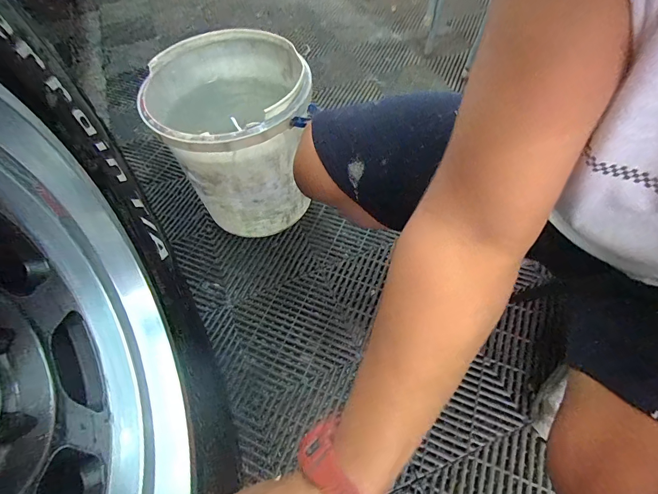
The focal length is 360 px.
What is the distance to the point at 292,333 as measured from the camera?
0.69 m

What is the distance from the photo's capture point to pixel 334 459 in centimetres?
27.3

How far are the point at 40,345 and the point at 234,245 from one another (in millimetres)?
481

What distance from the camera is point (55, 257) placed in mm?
409

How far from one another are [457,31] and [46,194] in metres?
1.37

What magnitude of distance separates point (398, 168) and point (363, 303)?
35.7 centimetres

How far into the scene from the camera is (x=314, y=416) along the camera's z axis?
0.60m

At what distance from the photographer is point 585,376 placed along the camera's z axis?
12.23 inches

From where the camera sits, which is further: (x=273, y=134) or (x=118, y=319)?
(x=273, y=134)

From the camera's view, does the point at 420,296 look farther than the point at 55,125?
No

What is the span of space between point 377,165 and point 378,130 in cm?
4.6

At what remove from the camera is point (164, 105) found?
688 mm

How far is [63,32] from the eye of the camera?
1403mm

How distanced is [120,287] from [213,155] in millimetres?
245

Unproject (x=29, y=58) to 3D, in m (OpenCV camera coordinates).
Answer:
(-0.281, -0.176, 0.333)

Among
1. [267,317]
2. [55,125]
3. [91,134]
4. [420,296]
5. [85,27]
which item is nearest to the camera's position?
[420,296]

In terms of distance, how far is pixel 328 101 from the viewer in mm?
1133

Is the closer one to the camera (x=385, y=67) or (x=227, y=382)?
(x=227, y=382)

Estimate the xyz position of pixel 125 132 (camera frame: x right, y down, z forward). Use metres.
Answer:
(-0.600, -0.338, 1.050)

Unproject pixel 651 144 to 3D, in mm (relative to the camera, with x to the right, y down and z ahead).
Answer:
(190, -61, 210)

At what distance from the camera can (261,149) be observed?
1.963 ft

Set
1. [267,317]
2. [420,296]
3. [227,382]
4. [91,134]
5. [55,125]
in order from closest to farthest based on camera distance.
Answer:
1. [420,296]
2. [55,125]
3. [91,134]
4. [227,382]
5. [267,317]

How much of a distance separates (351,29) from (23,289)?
1356mm
